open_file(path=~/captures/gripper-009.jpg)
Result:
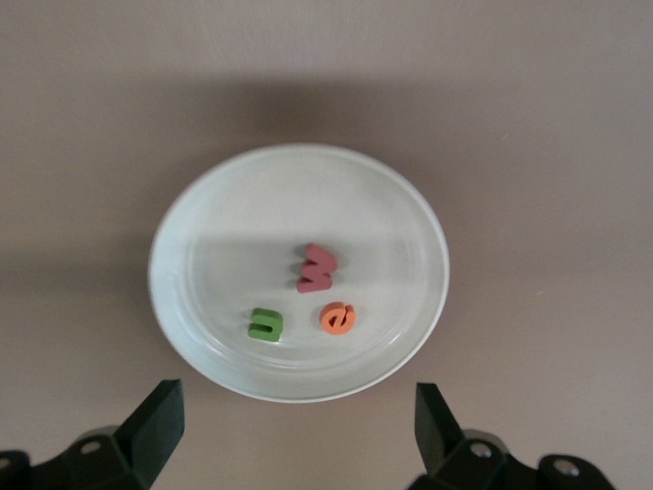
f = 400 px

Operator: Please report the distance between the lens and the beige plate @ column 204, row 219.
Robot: The beige plate @ column 204, row 219 has a depth from the camera of 25.6 cm.
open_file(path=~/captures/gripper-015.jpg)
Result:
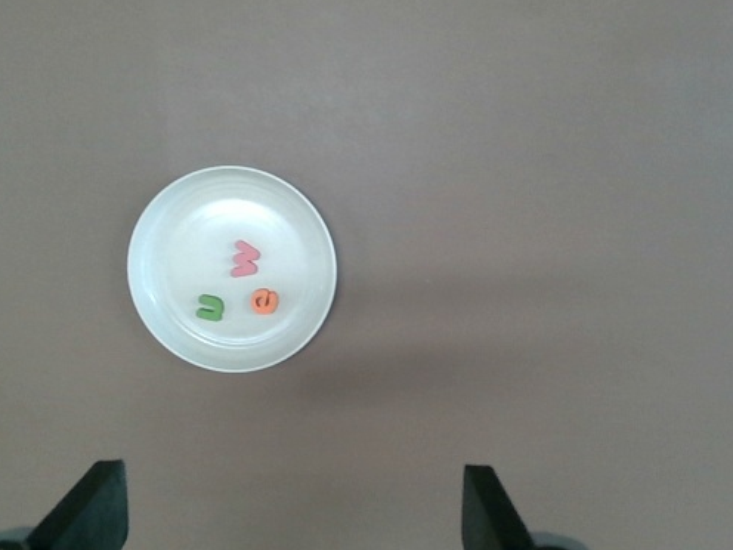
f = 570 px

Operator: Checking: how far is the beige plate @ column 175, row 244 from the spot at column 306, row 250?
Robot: The actual distance between the beige plate @ column 175, row 244 and the spot at column 306, row 250 is close to 12.9 cm.
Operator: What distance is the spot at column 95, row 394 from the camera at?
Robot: From the lens, the spot at column 95, row 394 is about 57.7 cm away.
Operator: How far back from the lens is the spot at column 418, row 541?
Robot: Along the camera's viewing axis, the spot at column 418, row 541 is 61.4 cm out.
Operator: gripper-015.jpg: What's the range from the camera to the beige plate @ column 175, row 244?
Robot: The beige plate @ column 175, row 244 appears at a camera distance of 55.1 cm.
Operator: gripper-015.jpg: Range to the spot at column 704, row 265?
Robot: The spot at column 704, row 265 has a depth from the camera of 57.6 cm.
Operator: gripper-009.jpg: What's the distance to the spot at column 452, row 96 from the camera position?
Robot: The distance between the lens and the spot at column 452, row 96 is 24.2 cm.
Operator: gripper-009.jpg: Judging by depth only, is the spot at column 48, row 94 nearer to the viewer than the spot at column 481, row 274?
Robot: yes
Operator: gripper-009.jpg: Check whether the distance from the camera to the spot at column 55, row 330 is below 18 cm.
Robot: no
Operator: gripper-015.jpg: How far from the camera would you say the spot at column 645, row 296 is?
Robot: Judging by eye, the spot at column 645, row 296 is 57.9 cm from the camera.
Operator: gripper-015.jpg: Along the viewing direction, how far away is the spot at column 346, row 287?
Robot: Looking through the camera, the spot at column 346, row 287 is about 56.8 cm away.
